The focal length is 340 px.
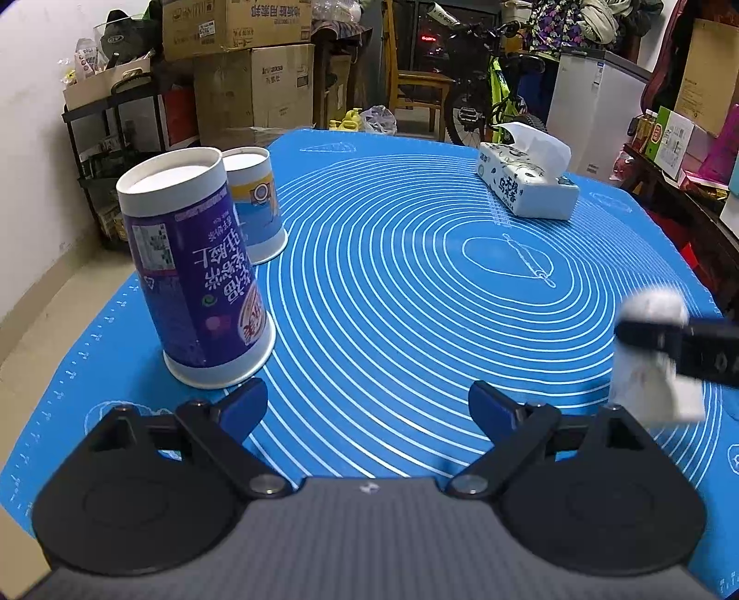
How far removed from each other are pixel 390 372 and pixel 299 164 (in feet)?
1.188

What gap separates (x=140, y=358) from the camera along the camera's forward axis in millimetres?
204

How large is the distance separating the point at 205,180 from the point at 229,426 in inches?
4.06

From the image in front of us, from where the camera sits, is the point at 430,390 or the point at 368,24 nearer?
the point at 430,390

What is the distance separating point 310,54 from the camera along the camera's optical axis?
40.39 inches

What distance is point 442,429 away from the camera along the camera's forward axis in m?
0.188

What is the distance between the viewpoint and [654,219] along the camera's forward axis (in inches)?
33.25

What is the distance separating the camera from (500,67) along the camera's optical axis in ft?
3.792

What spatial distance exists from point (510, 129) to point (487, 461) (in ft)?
1.513

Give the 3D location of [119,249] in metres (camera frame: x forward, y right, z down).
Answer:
(1.059, -0.965, -0.198)

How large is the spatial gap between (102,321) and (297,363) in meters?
0.178

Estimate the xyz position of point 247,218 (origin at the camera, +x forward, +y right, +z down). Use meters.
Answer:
(0.258, -0.098, -0.066)

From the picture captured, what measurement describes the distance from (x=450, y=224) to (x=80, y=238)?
4.363 ft

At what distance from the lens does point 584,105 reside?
118.0 centimetres

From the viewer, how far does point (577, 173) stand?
1.332 m

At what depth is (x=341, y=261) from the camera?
0.975 feet

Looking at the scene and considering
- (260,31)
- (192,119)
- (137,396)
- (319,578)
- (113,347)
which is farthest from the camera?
(192,119)

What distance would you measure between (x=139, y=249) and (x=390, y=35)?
2.097 metres

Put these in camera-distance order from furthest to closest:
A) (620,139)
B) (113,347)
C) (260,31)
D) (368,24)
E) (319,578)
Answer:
(368,24)
(620,139)
(260,31)
(113,347)
(319,578)

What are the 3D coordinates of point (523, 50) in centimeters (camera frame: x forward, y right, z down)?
(166.9, 101.3, -166.5)

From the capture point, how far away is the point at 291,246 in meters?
0.310

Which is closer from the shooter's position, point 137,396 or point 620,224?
point 137,396

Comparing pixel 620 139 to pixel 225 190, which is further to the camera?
pixel 620 139
